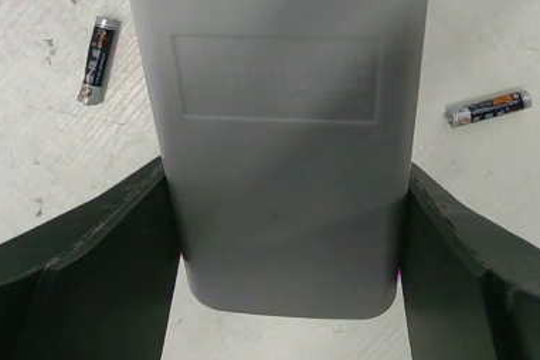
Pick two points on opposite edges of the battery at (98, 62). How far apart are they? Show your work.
Physical size ~ 4.1 cm
Endpoints: (89, 103), (108, 19)
Size in pixels = sqrt((108 - 89)**2 + (103 - 19)**2) = 86 px
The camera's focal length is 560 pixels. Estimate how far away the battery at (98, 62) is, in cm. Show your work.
Distance = focal length * physical size / size in pixels = 560 * 4.1 / 86 = 26.7 cm
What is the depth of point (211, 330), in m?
0.291
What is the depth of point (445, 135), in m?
0.291
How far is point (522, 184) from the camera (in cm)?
29.6
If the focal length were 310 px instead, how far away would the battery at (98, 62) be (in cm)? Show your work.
Distance = focal length * physical size / size in pixels = 310 * 4.1 / 86 = 14.8 cm
